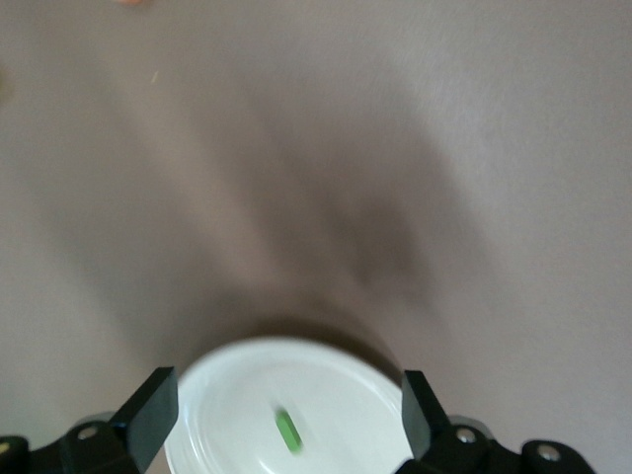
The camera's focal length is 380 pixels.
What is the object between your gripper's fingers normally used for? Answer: Holding or serving food
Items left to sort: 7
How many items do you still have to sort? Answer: I still have 7 items to sort.
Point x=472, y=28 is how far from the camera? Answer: 19 cm
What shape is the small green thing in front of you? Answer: Short and elongated
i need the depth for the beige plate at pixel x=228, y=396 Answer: 28 cm
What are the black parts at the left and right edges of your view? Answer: Your gripper's fingers
